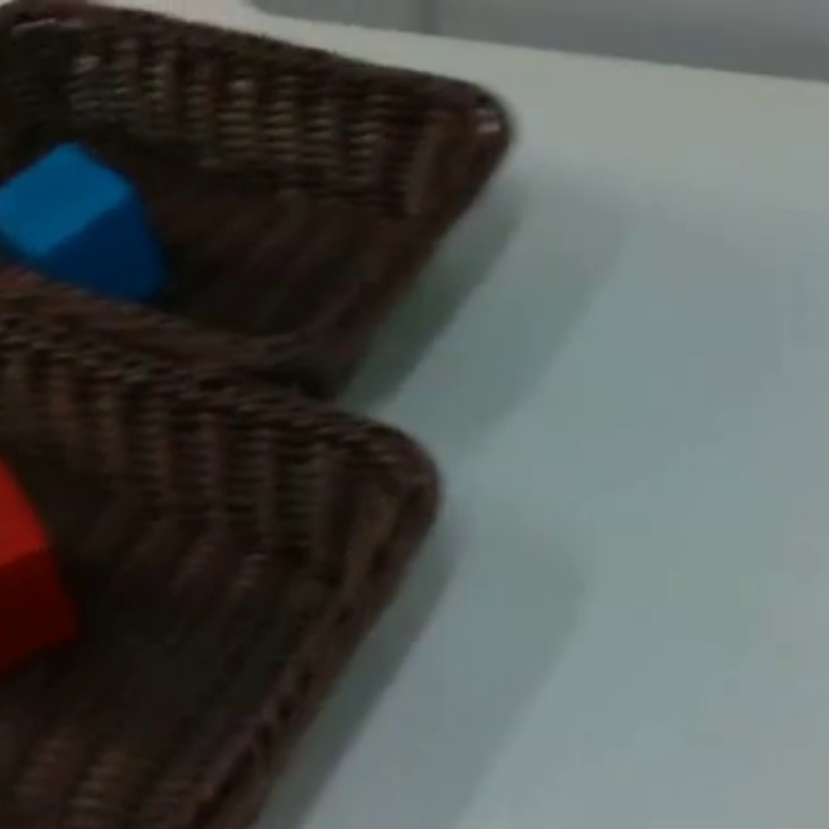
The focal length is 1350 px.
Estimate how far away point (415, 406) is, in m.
0.574
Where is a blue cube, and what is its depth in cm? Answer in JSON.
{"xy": [67, 217], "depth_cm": 56.7}
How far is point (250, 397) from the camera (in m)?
0.490
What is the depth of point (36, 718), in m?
0.465
